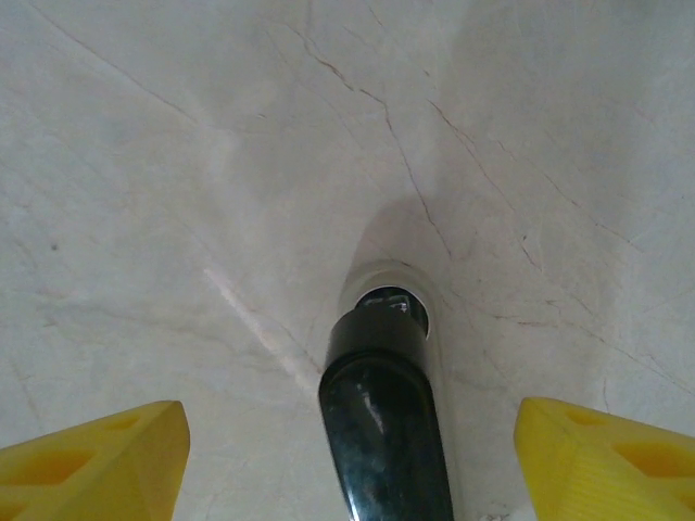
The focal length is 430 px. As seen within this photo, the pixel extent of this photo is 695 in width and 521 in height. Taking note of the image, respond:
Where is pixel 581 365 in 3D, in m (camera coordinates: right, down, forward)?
(0.086, 0.037, 0.152)

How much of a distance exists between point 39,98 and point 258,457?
171 mm

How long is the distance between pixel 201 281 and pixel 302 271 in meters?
0.042

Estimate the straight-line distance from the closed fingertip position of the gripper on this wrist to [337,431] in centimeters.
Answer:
0.9

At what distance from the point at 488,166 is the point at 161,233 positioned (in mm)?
127

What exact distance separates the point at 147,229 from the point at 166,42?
7.1cm

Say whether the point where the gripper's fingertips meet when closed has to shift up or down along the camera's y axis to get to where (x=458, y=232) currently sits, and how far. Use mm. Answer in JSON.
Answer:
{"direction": "up", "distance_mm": 45}

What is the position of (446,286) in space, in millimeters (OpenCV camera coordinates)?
(38, 9, 155)

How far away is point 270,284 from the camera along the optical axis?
166 millimetres

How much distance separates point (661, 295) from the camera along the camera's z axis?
145mm

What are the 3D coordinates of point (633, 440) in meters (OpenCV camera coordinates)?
(0.048, 0.030, 0.070)

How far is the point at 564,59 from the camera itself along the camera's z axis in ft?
0.458

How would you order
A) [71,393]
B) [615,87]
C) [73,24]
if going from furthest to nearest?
1. [71,393]
2. [73,24]
3. [615,87]

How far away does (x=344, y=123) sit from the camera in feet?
0.502

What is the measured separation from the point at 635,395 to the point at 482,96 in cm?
11.9

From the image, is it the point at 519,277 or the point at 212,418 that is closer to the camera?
the point at 519,277

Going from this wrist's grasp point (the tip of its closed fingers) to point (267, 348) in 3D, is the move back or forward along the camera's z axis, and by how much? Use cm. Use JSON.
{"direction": "forward", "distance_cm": 7.7}

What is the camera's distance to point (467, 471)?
16.4 cm

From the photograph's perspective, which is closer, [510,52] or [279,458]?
[510,52]

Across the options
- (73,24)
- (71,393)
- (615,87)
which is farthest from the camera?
(71,393)

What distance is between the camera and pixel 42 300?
0.182m

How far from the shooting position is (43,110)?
170 millimetres

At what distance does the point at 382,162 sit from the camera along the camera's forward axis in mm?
153

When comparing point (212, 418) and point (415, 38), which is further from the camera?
point (212, 418)

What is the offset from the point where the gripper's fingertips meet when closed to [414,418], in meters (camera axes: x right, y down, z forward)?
(0.015, 0.000, 0.003)

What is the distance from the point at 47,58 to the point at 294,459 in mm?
188

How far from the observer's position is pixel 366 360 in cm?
9.7
